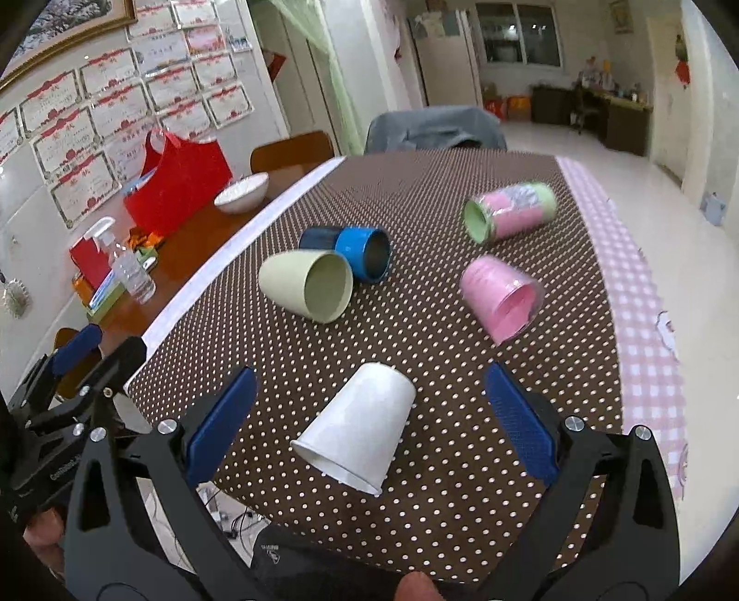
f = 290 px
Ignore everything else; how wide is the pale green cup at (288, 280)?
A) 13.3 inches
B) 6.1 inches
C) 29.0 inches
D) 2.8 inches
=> D)
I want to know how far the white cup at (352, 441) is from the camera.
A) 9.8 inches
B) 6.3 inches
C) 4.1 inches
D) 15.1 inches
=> B)
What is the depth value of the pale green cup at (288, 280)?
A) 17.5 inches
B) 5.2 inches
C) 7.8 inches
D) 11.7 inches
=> D)
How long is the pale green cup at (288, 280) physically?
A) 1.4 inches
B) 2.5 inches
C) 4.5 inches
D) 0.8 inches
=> C)
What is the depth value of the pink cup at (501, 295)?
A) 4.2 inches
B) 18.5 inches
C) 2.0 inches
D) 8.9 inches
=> D)
